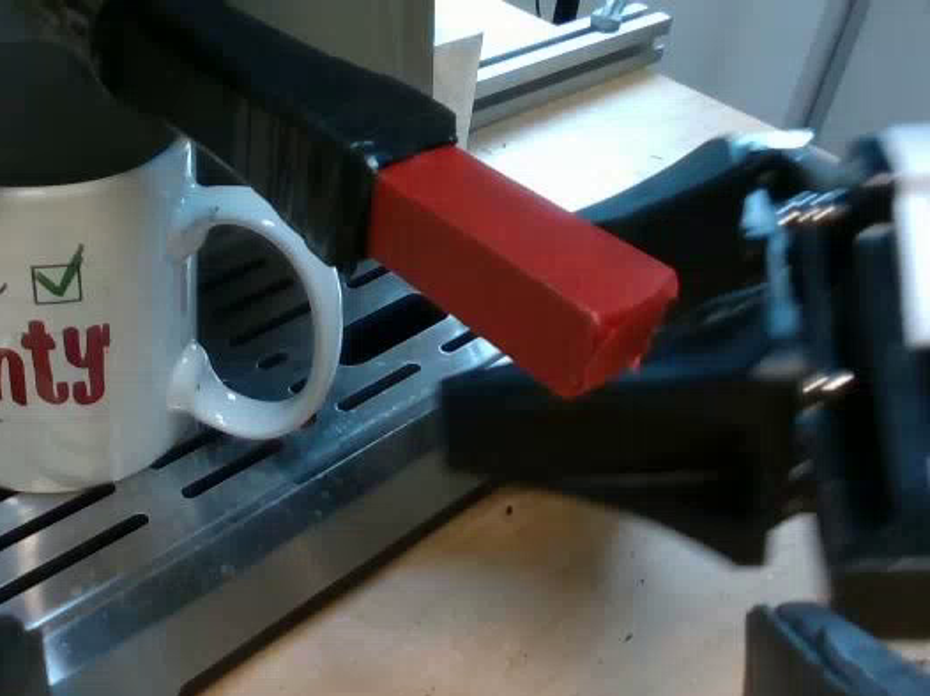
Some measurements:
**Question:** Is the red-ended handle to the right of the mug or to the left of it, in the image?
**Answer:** Right

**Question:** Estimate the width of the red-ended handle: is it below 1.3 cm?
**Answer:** No

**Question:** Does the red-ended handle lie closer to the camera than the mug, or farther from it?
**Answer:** Closer

